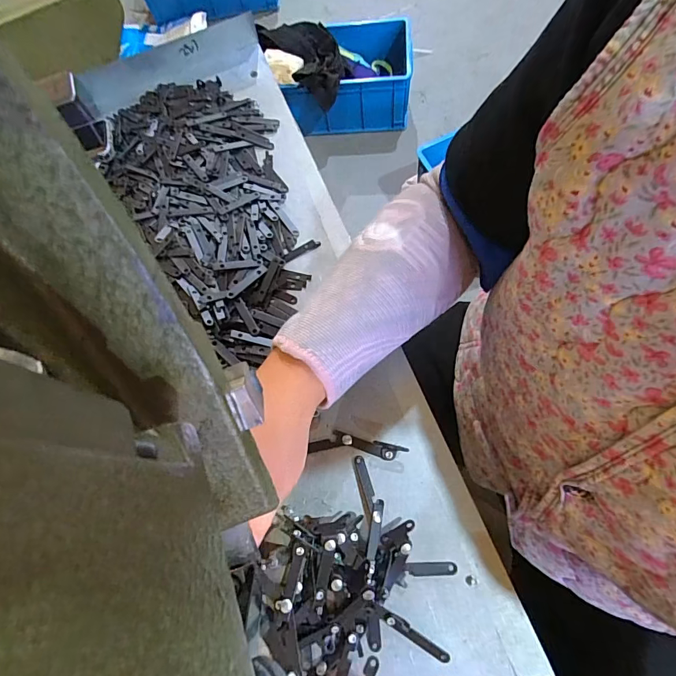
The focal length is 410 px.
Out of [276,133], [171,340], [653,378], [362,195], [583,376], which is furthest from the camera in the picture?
[362,195]

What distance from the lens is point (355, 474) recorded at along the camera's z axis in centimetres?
34.3

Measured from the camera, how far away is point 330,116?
1465 mm

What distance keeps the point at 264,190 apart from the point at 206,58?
0.782 feet

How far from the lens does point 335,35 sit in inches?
57.01

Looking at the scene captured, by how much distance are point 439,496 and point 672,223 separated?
24.5 cm

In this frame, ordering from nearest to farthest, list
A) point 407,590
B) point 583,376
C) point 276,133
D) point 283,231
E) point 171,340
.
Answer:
point 171,340
point 583,376
point 407,590
point 283,231
point 276,133

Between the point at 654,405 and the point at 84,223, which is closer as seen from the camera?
the point at 84,223

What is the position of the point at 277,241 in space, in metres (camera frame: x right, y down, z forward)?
(-0.063, -0.102, 0.431)

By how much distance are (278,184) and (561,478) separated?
0.390 m

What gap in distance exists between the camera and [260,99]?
0.512 metres

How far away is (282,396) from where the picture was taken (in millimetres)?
255

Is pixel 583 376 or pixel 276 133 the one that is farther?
pixel 276 133

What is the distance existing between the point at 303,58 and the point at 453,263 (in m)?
1.400

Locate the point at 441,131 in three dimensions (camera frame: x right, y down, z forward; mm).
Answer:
(379, -758, 1505)

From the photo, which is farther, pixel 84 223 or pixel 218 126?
pixel 218 126

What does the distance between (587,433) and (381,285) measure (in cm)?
15.9

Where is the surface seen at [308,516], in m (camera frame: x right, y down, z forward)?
(-0.024, 0.145, 0.334)

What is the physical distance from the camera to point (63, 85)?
1.606 ft

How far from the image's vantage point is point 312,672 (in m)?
0.294

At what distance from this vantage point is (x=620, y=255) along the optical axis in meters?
0.190

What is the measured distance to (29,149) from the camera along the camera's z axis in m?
0.095

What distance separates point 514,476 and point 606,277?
235mm
